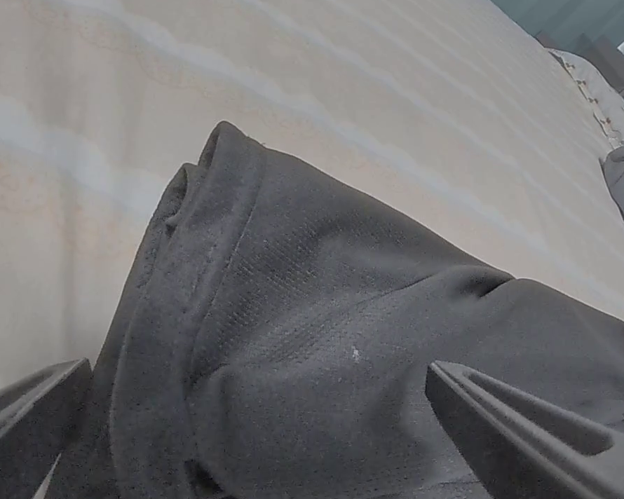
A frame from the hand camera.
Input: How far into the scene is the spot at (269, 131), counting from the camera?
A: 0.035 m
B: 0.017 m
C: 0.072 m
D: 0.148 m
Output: D
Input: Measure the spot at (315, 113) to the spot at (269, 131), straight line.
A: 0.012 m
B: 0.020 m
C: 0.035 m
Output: C
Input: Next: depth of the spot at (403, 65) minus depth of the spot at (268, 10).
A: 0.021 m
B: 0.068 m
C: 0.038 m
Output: B
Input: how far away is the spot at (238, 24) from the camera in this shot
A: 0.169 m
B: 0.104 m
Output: A
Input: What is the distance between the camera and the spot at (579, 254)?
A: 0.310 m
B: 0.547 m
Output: A
